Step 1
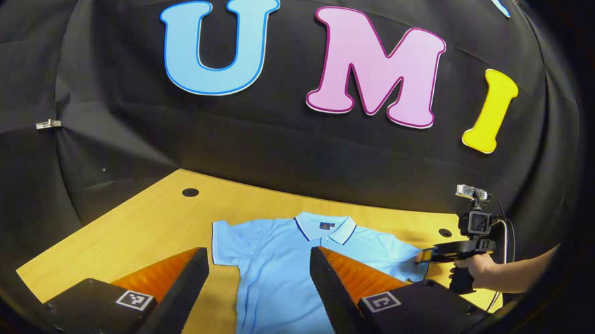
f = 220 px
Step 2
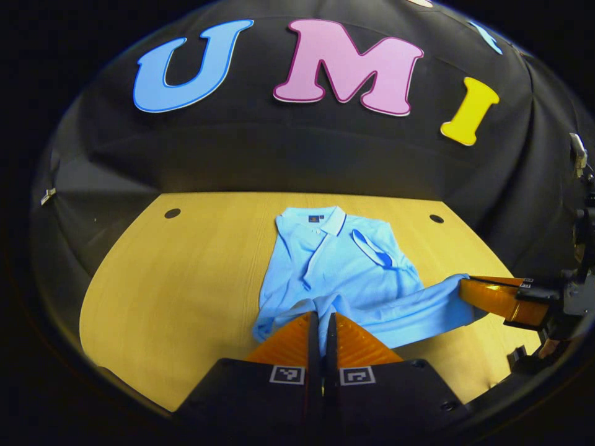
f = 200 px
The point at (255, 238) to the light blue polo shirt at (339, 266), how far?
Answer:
~19.2cm
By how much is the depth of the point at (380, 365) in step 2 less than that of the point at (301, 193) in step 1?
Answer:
61.1cm
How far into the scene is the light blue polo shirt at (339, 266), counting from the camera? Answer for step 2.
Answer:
~36.5cm
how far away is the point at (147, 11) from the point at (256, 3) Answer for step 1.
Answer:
~34.3cm
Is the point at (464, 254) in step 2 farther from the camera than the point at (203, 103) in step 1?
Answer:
Nope
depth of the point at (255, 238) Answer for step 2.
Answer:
~43.4cm
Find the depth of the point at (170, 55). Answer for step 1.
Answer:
~43.3cm
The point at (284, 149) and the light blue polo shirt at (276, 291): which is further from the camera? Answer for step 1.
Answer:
The point at (284, 149)
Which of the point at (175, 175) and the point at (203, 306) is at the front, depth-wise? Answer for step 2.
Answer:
The point at (203, 306)
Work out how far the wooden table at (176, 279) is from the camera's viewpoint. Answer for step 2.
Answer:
~32.1cm
